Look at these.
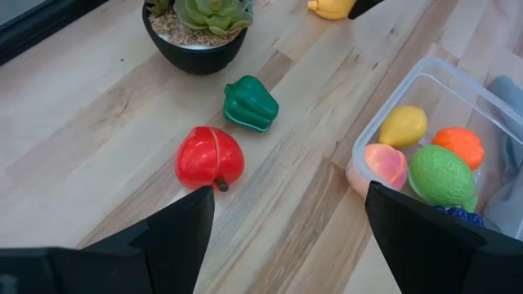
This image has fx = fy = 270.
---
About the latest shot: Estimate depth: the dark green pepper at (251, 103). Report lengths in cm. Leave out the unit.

25.3

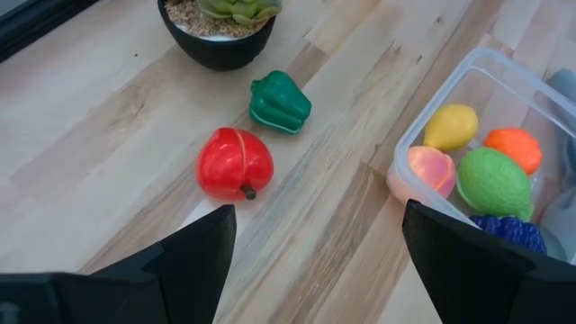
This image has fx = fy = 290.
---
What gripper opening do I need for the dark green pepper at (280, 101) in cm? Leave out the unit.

5.6

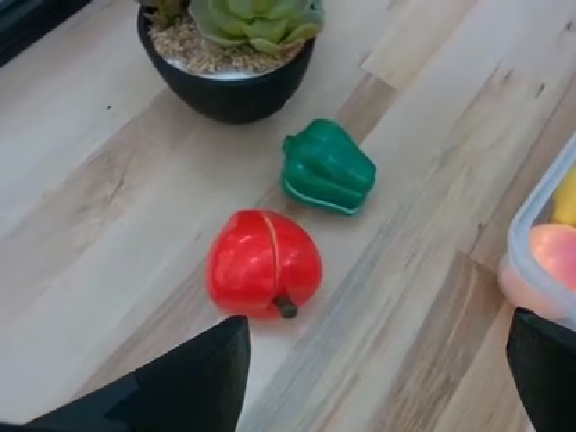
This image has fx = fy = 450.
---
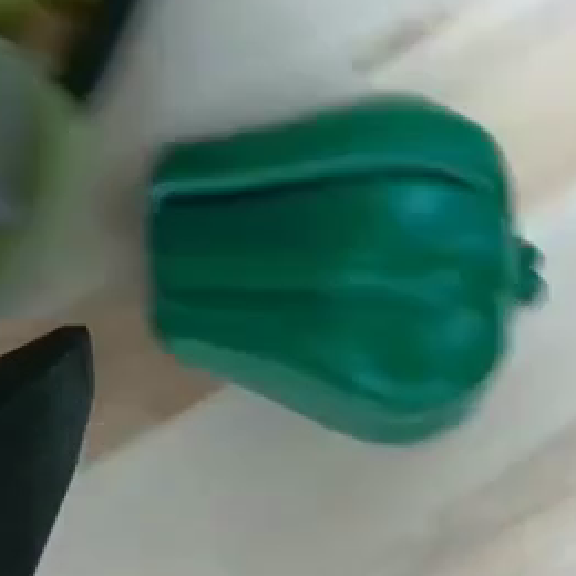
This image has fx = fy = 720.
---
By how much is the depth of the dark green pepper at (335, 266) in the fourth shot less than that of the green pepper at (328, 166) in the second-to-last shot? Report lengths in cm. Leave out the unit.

15.7

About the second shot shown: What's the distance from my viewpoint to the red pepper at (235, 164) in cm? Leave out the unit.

21.2

